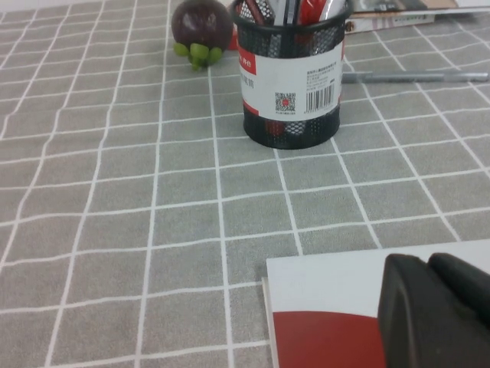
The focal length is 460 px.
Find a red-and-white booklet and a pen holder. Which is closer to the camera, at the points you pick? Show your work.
Red-and-white booklet: pixel (329, 307), depth: about 25.5 cm
Pen holder: pixel (291, 84), depth: about 34.0 cm
Compare the depths: 25.5 < 34.0
Closer: red-and-white booklet
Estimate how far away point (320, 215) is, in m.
0.31
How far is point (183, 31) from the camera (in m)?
0.48
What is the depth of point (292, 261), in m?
0.28
